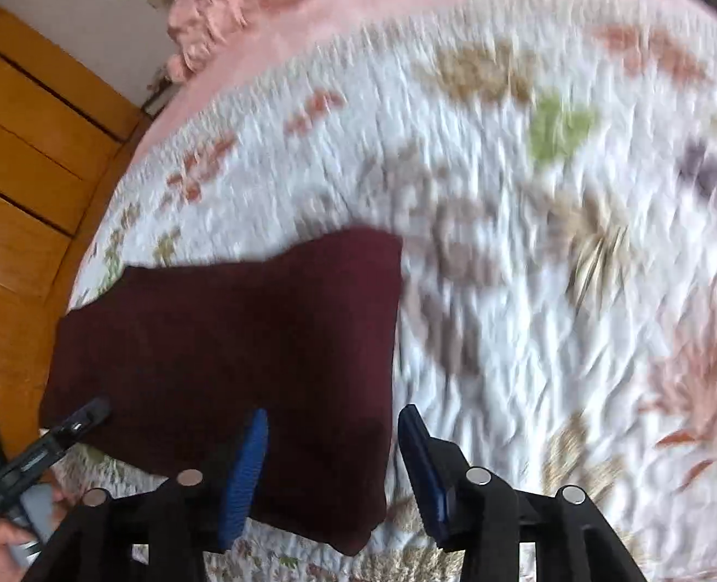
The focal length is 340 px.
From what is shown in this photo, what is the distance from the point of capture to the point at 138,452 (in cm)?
20.8

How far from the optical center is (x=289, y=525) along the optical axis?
0.463 feet

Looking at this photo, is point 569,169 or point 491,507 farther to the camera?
point 569,169

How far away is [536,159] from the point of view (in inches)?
7.56

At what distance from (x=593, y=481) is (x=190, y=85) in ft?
4.222

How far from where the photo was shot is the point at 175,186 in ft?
1.401

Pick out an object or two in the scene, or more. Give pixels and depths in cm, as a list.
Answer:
- pants [233, 348]: 20.3 cm
- quilt [577, 281]: 15.0 cm

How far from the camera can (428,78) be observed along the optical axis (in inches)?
10.96

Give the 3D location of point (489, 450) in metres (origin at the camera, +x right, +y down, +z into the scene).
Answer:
(0.062, 0.072, 0.135)

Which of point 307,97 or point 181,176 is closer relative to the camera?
point 307,97

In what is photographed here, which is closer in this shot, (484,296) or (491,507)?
(491,507)

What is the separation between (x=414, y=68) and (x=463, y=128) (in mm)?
128

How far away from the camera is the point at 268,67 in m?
0.507

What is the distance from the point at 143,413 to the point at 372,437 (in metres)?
0.194

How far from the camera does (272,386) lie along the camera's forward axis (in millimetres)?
179

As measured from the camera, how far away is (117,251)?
17.81 inches

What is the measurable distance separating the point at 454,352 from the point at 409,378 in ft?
0.090

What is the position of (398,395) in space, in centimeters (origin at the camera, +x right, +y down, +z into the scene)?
(2.1, 5.4, 17.0)
